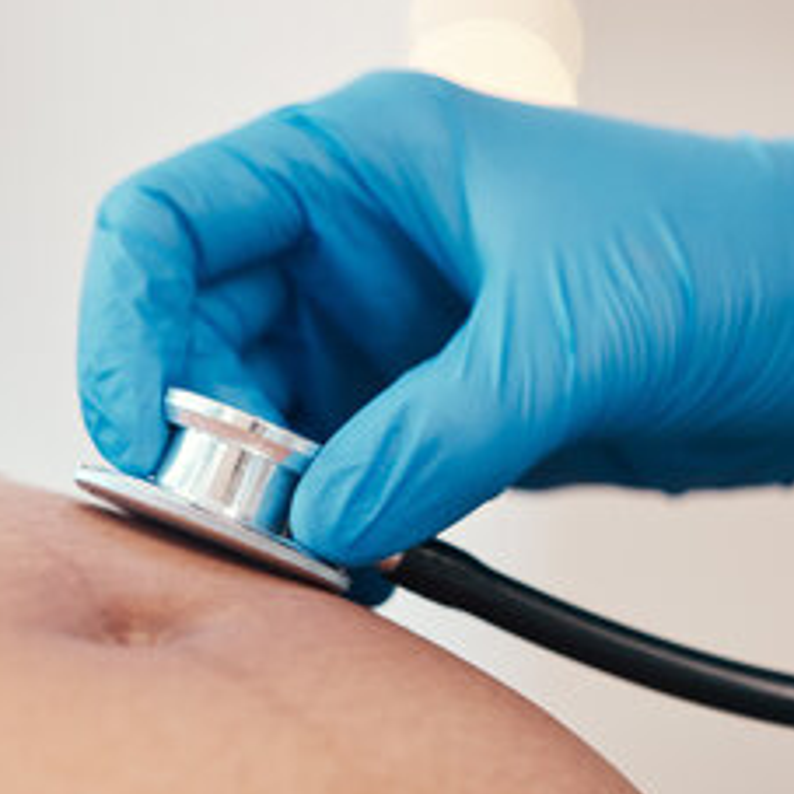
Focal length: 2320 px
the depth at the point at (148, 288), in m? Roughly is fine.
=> ~0.37 m
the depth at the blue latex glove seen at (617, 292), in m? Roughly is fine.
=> ~0.39 m
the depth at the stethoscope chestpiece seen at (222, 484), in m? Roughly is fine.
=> ~0.34 m
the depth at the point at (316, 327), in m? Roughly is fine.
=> ~0.42 m
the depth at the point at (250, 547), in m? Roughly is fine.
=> ~0.35 m
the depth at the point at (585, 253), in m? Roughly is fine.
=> ~0.39 m
